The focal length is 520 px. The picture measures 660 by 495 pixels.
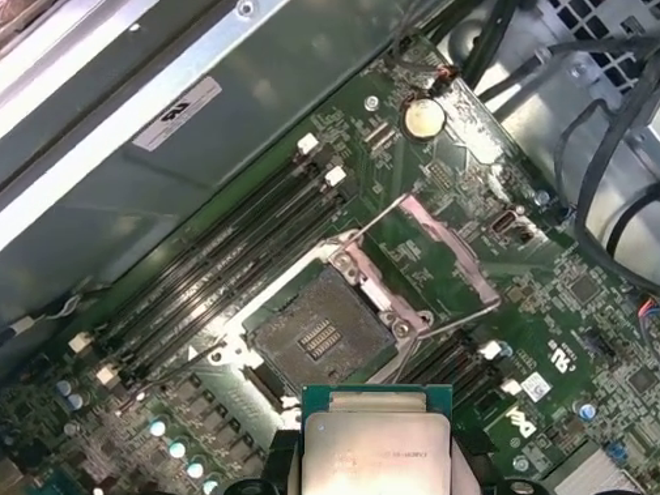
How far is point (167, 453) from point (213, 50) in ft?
0.74

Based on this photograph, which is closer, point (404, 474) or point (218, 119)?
point (404, 474)

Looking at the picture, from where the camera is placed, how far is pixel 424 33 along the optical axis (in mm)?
279

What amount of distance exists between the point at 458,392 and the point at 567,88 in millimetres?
176

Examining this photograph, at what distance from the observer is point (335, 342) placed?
0.27 meters

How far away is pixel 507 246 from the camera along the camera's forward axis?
0.881ft

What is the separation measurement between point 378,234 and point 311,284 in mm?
43

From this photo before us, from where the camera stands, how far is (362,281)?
10.35 inches

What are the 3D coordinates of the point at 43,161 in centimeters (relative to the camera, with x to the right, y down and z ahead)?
(-6.5, -2.0, 11.9)

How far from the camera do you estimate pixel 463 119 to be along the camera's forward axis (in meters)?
0.27

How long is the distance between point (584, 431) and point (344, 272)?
0.510ft

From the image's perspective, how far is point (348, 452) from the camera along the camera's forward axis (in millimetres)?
149

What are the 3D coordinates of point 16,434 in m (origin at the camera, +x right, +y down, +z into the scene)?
(-0.164, 0.098, 0.272)

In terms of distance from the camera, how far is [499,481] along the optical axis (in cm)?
11.6

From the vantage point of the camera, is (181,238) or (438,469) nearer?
(438,469)

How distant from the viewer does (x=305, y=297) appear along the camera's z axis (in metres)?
0.27

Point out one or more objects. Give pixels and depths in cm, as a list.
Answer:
- open socket (318, 336): 26.6 cm
- cpu (377, 470): 14.9 cm
